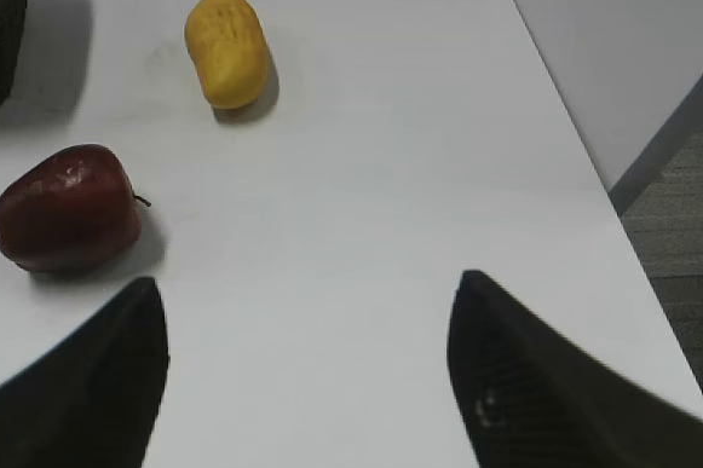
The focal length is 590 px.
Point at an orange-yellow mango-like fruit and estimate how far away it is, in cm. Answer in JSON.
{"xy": [225, 48], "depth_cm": 46.8}
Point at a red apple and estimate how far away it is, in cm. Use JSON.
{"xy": [65, 209], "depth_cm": 35.2}
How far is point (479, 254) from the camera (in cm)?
40.5
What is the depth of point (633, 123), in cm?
42.6
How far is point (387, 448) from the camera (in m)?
0.326
